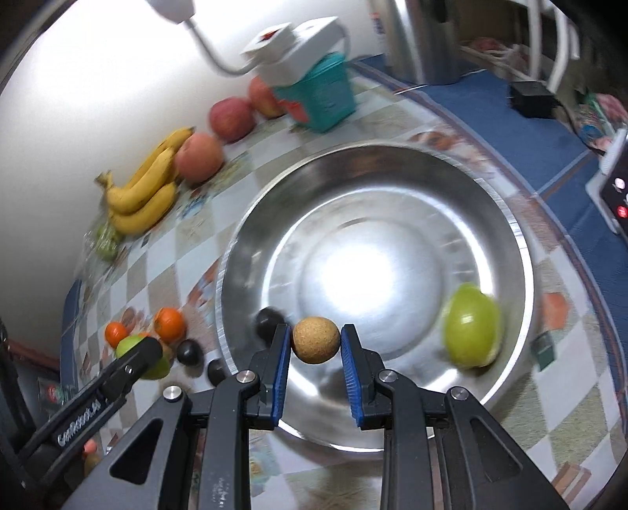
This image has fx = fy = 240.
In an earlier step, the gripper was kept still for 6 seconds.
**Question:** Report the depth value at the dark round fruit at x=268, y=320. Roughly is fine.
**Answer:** 0.17 meters

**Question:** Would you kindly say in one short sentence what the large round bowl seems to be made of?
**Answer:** It seems to be made of shiny metal.

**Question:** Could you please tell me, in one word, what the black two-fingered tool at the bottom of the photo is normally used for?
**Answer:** Gripping

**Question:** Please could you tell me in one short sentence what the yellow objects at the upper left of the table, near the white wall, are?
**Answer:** They are a bunch of bananas.

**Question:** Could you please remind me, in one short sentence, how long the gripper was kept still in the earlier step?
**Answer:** The gripper was kept still for 6 seconds.

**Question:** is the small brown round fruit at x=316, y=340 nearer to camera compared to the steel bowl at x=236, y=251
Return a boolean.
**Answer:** true

